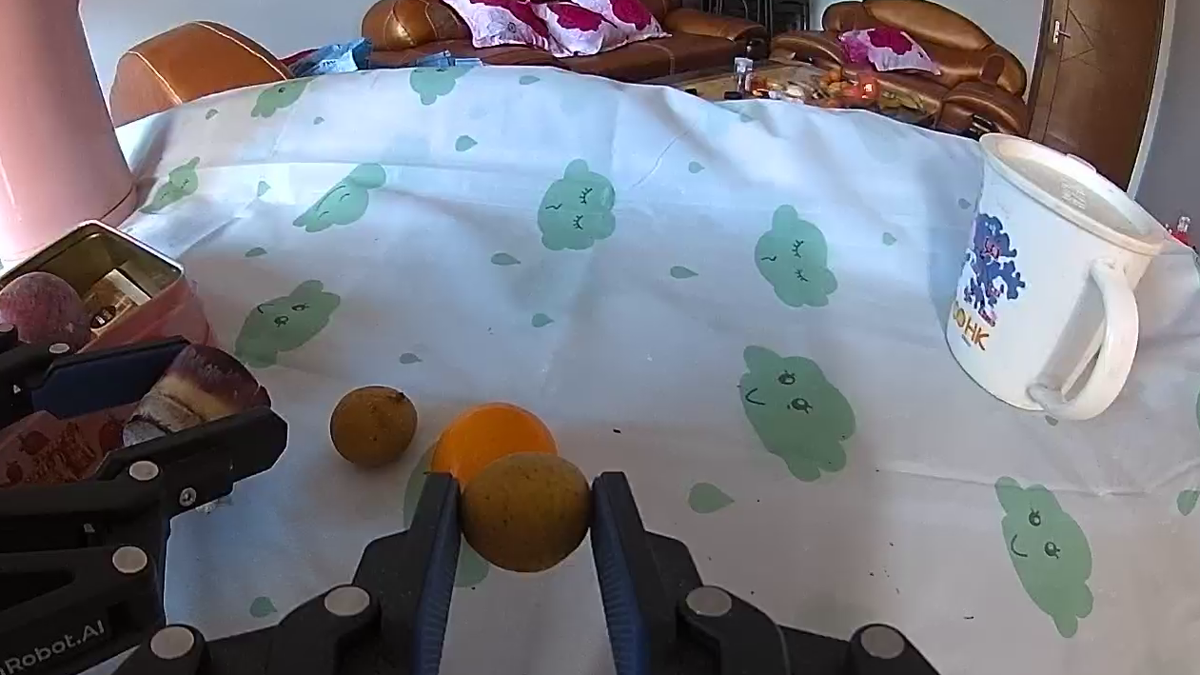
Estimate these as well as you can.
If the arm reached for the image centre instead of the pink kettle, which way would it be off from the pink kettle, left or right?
right

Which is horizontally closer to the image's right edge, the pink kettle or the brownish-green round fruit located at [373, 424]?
the brownish-green round fruit

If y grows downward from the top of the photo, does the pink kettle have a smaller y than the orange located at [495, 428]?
yes

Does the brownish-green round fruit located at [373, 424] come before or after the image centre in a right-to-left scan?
after

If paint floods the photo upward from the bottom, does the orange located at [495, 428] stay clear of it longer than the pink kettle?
no

